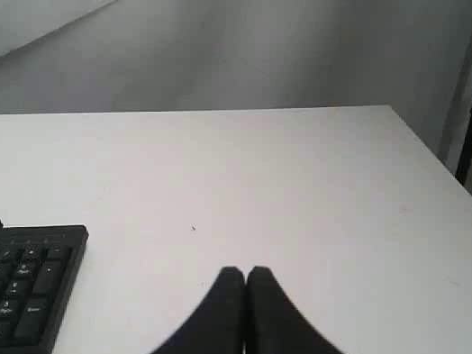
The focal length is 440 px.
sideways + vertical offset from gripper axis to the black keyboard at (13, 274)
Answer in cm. Move the gripper 17.4cm to the left and 10.1cm down.
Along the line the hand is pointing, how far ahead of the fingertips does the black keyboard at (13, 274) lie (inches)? The black keyboard at (13, 274) is 8.0in ahead.
